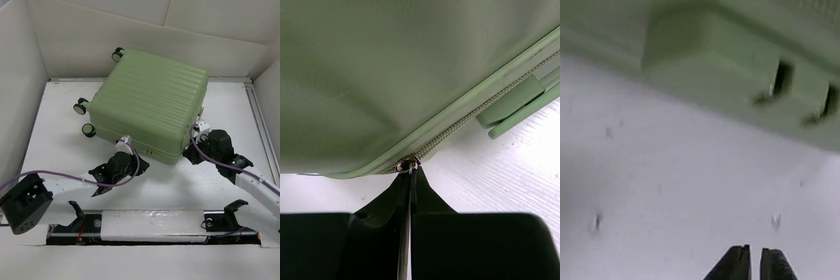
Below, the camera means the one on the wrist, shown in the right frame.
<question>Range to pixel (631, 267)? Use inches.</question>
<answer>7.8 in</answer>
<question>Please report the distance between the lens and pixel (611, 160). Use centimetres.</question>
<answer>19.9 cm</answer>
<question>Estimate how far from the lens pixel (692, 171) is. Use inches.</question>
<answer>8.6 in</answer>
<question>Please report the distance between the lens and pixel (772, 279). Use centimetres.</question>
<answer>10.9 cm</answer>
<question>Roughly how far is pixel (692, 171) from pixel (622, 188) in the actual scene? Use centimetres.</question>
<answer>3.3 cm</answer>
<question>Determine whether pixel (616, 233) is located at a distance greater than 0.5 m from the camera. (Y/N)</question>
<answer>N</answer>
